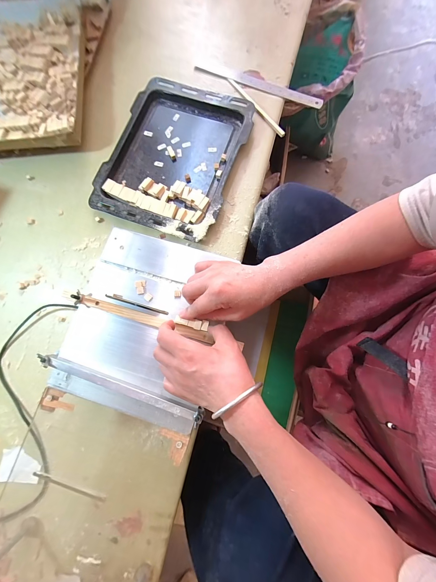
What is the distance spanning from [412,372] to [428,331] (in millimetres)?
57

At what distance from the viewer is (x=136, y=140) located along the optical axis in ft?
1.755

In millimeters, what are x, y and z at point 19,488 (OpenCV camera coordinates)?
(-334, 333, 391)

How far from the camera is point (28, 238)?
1.637 feet

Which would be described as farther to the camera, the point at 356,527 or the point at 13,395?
the point at 13,395

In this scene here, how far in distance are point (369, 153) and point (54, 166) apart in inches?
59.98

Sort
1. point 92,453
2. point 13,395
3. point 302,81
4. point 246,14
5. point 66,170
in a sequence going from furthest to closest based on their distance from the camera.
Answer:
point 302,81 > point 246,14 > point 66,170 > point 13,395 > point 92,453

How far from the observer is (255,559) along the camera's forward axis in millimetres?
301

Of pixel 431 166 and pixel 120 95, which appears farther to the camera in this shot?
pixel 431 166

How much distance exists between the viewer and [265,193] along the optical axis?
0.980 metres

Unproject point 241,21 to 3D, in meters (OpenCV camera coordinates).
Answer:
(0.061, -0.707, 0.608)

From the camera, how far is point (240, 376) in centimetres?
26.1

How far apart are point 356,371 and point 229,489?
0.950 ft

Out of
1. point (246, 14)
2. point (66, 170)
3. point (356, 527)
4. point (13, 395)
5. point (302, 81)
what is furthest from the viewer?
point (302, 81)

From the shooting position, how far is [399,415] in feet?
1.001

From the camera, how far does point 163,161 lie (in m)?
0.521

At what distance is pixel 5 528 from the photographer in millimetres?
377

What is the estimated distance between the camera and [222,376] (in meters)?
0.261

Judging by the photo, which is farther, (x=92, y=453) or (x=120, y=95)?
(x=120, y=95)

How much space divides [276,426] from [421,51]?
2370 mm

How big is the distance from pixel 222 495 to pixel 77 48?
100.5 cm

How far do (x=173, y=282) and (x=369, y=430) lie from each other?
39.2 cm

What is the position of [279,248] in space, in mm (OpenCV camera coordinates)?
(109, -76, 413)
